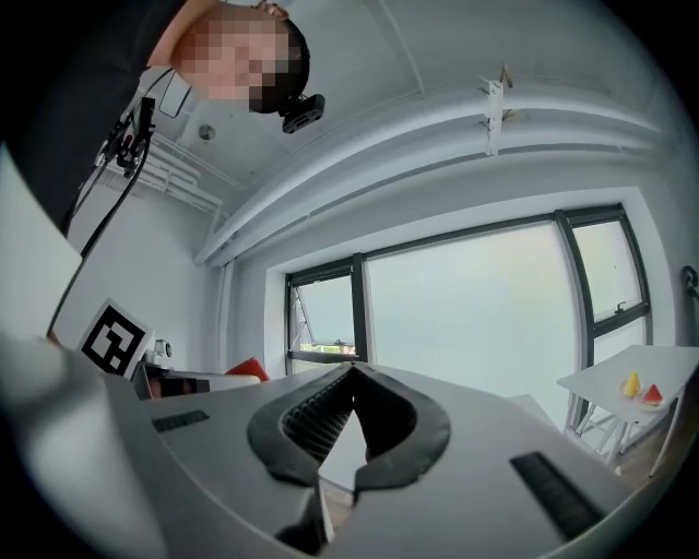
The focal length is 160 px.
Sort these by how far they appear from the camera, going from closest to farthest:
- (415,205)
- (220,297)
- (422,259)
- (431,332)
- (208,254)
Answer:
1. (415,205)
2. (431,332)
3. (422,259)
4. (208,254)
5. (220,297)

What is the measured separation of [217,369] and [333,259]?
6.247ft

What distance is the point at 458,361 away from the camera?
96.8 centimetres

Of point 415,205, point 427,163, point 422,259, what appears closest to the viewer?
point 427,163

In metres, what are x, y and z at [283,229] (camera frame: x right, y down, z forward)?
(-0.621, -0.439, 1.393)

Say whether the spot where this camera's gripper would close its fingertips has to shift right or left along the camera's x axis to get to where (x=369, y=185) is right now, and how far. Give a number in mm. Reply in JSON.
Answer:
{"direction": "right", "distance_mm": 110}

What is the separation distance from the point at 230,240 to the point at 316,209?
3.892ft

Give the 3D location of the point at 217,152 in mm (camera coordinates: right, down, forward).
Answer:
(-1777, -1670, 1499)

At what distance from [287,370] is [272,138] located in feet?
8.782

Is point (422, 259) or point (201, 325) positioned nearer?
point (422, 259)

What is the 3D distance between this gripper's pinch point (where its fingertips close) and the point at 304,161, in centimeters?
98.0

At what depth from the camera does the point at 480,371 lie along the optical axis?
2.895ft

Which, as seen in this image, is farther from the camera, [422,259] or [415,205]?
[422,259]

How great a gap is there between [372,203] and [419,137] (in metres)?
0.540

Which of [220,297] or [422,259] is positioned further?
[220,297]

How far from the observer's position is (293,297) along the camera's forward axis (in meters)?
1.776

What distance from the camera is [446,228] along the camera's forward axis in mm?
1055

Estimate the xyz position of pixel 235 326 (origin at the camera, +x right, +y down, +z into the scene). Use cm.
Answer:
(-144.6, 59.9, 175.4)

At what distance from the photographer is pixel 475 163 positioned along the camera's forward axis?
74.5cm

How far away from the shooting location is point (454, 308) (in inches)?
41.43

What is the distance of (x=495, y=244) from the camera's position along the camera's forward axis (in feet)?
3.216

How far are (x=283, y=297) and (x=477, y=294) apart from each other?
5.858 ft

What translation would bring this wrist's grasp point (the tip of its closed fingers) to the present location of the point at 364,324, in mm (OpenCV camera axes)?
(97, 304, 1139)

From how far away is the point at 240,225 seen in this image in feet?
3.780

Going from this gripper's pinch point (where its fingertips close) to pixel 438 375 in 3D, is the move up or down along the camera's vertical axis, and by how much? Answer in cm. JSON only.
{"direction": "down", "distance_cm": 63.8}

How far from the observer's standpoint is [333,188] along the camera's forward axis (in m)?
0.923

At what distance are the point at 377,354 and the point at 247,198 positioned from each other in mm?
2625
